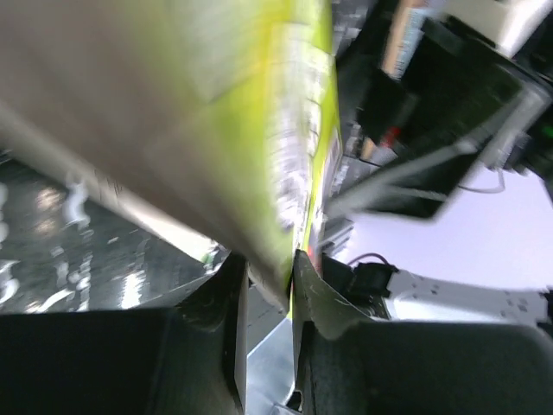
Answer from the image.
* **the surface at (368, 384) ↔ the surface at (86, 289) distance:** 17.0 cm
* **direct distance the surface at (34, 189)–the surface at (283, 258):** 10.1 cm
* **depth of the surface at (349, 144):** 54.4 cm
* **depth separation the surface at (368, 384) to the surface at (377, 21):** 19.5 cm
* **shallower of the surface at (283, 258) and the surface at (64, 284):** The surface at (283, 258)
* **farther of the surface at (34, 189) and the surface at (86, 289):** The surface at (86, 289)
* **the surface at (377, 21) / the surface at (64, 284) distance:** 25.4 cm
